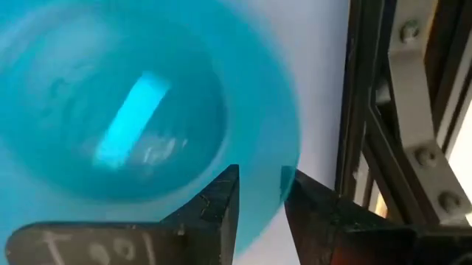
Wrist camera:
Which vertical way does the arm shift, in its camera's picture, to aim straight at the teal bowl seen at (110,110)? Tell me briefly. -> I'd say up.
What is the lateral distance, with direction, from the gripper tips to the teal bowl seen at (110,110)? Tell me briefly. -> Just about 8.3cm left.
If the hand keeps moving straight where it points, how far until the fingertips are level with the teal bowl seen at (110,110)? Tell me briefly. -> 3.6cm along the approach axis.
